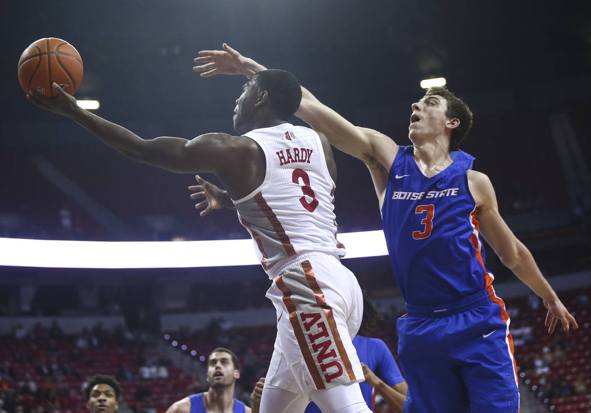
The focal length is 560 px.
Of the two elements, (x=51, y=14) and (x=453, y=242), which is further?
(x=51, y=14)

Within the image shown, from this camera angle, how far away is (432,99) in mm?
3186

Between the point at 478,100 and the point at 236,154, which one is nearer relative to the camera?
the point at 236,154

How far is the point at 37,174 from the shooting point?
18828 mm

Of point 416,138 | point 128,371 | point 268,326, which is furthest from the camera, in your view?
point 268,326

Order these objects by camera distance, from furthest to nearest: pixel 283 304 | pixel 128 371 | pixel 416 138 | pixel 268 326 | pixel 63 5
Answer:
pixel 268 326, pixel 128 371, pixel 63 5, pixel 416 138, pixel 283 304

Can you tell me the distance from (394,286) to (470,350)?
769 inches

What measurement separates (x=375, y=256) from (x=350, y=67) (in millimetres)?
6486

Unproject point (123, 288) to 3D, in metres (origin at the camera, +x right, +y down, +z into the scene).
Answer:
(-6.37, 3.03, 20.86)

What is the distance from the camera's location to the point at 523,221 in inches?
787

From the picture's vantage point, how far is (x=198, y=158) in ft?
8.05

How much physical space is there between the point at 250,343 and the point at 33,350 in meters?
6.54

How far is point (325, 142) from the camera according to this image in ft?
9.91

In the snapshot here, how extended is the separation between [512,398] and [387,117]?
17815mm

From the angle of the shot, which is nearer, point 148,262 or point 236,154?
point 236,154

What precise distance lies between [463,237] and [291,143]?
0.95 m

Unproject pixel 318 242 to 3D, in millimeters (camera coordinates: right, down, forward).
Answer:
(106, 168, 2613)

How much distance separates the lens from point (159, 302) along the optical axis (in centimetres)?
2114

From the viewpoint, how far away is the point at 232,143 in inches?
98.3

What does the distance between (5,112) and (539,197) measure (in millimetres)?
18508

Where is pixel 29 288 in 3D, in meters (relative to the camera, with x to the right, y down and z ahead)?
(-9.32, 2.87, 19.73)

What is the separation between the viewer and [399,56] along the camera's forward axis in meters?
17.0

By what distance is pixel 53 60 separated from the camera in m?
2.92
